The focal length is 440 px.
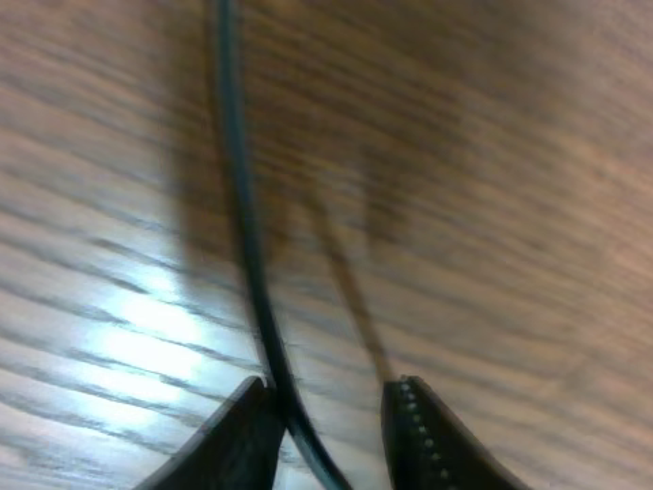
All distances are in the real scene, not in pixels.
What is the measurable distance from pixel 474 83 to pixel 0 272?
13.1 cm

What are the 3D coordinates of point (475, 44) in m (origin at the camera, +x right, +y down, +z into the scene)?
(0.039, -0.052, 0.113)

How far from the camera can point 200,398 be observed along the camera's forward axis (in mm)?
129

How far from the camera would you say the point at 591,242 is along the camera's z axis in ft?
0.440

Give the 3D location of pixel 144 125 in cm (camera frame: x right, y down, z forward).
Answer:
(-4.4, -2.9, 10.7)

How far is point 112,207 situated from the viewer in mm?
111

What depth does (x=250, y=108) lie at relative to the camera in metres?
0.110

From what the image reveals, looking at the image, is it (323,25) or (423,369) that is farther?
(423,369)

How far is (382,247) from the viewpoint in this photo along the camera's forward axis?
125mm

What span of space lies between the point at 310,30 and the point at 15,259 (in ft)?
0.304

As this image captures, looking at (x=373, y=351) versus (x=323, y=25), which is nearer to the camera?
(x=323, y=25)

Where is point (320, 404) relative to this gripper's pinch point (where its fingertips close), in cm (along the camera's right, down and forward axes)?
(-0.3, 1.5, 4.0)

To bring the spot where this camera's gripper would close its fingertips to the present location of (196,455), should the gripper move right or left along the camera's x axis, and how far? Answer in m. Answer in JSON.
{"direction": "left", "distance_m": 0.019}

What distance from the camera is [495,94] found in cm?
11.8

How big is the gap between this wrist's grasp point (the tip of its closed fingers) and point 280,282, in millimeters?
39

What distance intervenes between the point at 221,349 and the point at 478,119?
0.095 meters

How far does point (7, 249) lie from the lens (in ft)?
0.362

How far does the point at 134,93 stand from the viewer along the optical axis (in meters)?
0.105

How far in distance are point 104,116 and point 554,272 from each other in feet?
0.436

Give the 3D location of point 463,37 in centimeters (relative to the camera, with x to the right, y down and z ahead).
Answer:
(3.5, -5.3, 11.2)

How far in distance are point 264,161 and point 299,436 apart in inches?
3.28

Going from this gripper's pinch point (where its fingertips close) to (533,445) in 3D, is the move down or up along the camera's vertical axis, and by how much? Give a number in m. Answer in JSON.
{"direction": "down", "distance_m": 0.037}

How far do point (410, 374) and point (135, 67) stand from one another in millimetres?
113

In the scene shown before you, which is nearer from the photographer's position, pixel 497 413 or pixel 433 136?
pixel 433 136

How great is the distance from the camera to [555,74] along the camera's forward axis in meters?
0.118
